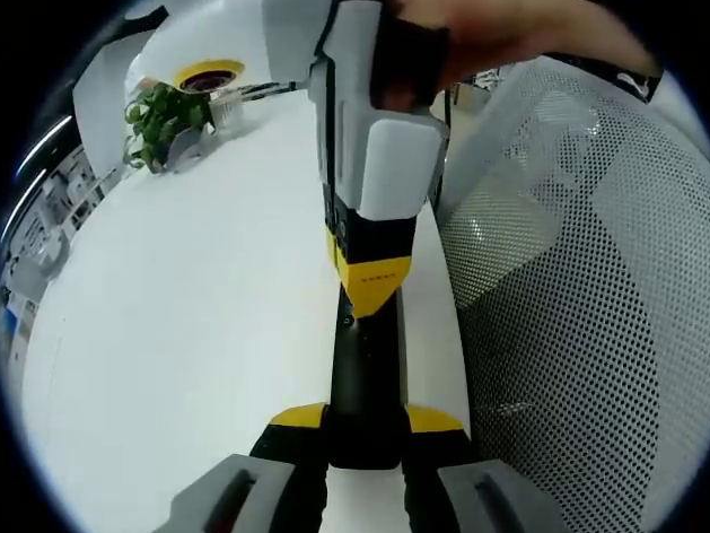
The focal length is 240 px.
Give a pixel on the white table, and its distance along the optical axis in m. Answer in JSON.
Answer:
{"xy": [185, 335], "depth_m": 0.151}

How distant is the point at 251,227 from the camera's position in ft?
0.757

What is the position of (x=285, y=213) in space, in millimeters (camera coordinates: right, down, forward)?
(-74, -56, 241)

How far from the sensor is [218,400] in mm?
120

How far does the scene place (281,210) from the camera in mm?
245

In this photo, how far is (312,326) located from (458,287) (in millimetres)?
127

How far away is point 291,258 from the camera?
0.198 metres

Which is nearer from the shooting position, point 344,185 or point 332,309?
point 344,185

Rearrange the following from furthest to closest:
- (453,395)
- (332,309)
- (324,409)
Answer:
(332,309)
(453,395)
(324,409)

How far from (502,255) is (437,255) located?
5.5 cm

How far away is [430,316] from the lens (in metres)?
0.155

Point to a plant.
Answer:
[163, 115]

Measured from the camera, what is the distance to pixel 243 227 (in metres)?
0.232

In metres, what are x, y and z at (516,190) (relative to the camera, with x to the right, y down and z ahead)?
(0.126, -0.064, 0.152)

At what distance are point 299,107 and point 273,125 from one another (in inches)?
8.81

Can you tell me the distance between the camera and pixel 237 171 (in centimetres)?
33.7

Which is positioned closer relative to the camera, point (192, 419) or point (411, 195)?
point (411, 195)

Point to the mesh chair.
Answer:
[569, 290]

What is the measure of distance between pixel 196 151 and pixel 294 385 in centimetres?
56.2

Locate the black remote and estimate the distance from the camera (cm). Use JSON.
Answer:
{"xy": [364, 369], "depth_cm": 11.2}

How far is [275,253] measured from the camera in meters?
0.202
